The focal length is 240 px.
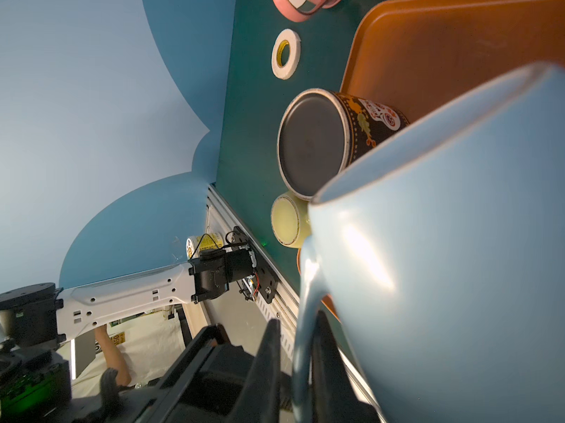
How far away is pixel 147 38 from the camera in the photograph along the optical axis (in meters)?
0.50

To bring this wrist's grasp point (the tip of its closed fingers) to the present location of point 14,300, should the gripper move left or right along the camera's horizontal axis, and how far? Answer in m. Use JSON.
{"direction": "left", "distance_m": 0.372}

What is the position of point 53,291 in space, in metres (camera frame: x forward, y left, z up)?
(0.371, 0.352, -0.114)

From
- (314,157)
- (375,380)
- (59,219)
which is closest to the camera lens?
(375,380)

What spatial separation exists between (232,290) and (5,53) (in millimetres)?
658

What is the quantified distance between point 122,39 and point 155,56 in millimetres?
64

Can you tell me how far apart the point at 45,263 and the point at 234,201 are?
1.710ft

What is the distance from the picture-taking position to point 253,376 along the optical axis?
0.225ft

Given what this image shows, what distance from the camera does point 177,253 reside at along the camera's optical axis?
32.72 inches

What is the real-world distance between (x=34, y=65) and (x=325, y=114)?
582mm

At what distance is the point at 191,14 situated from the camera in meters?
0.51

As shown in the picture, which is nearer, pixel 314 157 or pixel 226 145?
pixel 314 157

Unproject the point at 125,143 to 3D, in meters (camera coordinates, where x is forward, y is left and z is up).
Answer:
(0.579, 0.390, 0.159)

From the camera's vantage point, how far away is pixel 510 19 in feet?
0.61

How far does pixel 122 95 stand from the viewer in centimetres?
52.6

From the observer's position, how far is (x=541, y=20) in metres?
0.17

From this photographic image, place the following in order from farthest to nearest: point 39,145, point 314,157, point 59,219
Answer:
point 59,219 > point 39,145 > point 314,157

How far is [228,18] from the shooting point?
0.55 metres

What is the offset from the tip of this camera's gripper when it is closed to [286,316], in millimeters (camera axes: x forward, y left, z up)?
(388, -9, -149)

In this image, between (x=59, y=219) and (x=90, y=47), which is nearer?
(x=90, y=47)

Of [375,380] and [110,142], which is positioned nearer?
[375,380]

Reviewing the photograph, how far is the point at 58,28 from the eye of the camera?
0.42 m

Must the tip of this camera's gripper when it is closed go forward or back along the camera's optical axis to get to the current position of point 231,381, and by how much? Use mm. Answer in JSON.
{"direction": "forward", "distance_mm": 39}

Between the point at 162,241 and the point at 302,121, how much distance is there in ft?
2.30

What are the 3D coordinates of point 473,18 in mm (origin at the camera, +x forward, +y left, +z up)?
(204, -172, 162)

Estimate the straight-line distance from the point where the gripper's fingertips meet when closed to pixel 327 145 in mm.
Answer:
159

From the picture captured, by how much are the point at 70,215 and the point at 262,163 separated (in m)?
0.51
